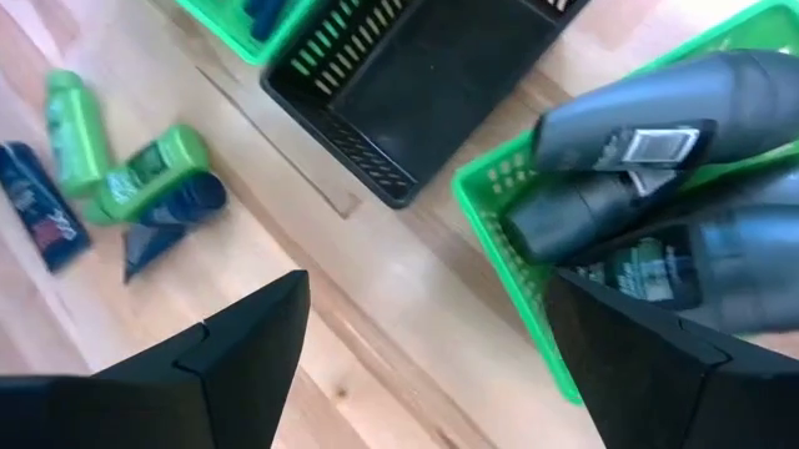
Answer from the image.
Question: In image coordinates, is the black basket at (395,70) located right or left of the green bottle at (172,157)?
Answer: right

Question: Someone wants to drag the green tray at (495,176) to the green bottle. Do they drag it right or left in the picture?
Answer: left

Question: Where is the black basket at (395,70) vertically in the frame compared to the green tray at (495,176), up or down?
Answer: up

Question: vertically in the picture, does the black basket at (395,70) go down or up to reach the green bottle?
Answer: down

Question: fingertips past the green tray at (495,176) after moving the gripper 4.1 centimeters forward?
Answer: no

Question: Picture the gripper moving 9 centimeters forward the way it points: would its fingertips end up short of the black basket at (395,70)?
Answer: yes

